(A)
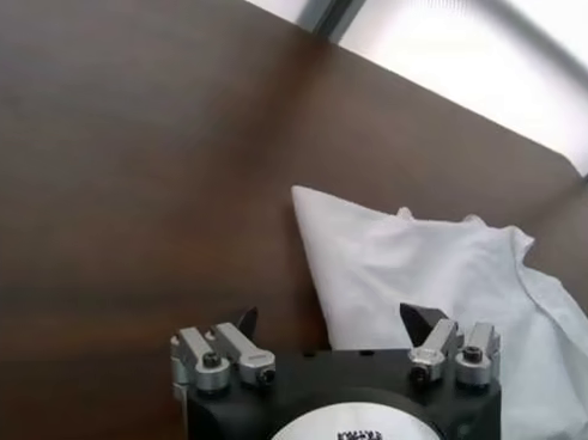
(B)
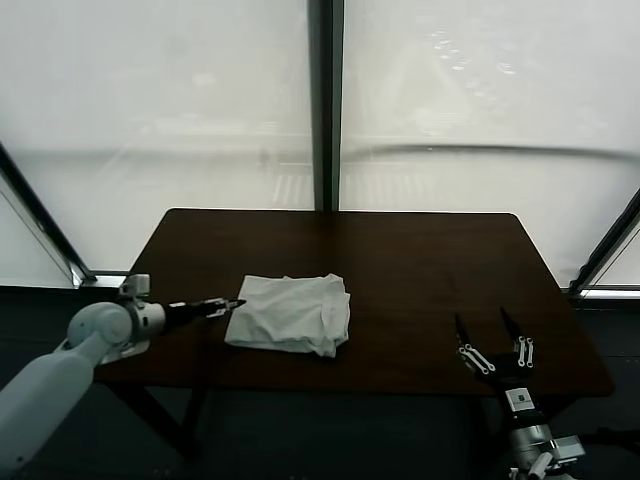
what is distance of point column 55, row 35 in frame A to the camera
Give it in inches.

Approximately 14.3 inches

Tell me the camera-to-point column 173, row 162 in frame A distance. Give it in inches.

Approximately 14.0 inches

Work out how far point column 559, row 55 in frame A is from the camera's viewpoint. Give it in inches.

Approximately 32.5 inches

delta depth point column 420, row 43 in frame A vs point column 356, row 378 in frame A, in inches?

Approximately 24.8 inches

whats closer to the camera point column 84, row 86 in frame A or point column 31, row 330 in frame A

Point column 31, row 330 in frame A

